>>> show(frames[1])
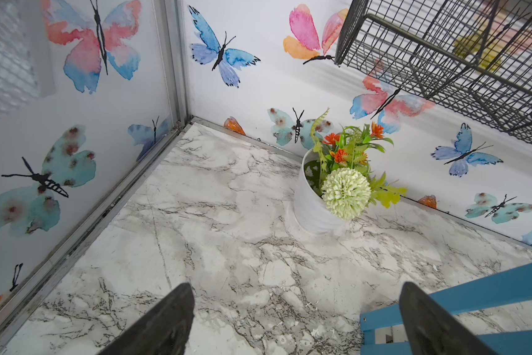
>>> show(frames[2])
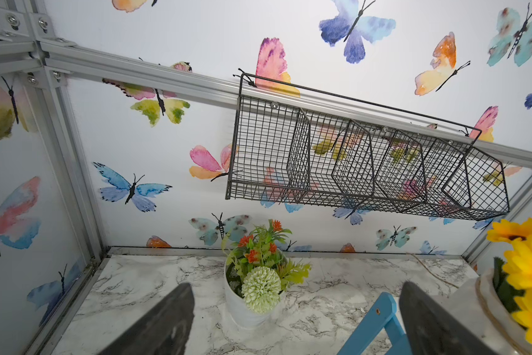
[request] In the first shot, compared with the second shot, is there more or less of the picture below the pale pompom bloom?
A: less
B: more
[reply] B
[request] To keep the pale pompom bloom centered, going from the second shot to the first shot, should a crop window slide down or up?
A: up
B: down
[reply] A
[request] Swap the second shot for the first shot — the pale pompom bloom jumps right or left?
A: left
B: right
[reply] B
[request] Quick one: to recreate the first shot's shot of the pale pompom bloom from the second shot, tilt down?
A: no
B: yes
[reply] B
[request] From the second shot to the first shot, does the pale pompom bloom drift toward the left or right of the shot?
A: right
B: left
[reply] A
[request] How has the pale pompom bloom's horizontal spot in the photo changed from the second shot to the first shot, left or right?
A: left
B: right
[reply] B
